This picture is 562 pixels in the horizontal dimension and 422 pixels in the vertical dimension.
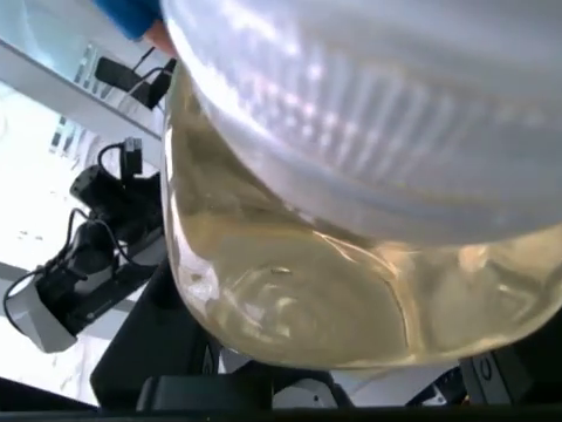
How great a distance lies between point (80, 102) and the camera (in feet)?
5.56

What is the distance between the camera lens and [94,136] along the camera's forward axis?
1.78 meters

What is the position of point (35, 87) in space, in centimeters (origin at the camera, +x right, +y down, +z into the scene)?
(-102.1, -51.6, 162.1)

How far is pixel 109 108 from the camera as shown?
68.66 inches

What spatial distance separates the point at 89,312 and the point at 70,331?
37mm

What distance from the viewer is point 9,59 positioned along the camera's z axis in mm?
1539

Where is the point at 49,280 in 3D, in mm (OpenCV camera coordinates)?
(-308, 93, 520)

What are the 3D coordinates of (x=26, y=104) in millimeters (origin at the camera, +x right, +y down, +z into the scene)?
(-1045, -436, 1599)

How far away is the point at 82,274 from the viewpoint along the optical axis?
51.5cm

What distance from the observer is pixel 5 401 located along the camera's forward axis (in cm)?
24.8

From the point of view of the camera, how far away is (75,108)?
1.71 metres

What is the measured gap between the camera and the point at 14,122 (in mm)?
1538

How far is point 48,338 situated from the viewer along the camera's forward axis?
1.728 ft
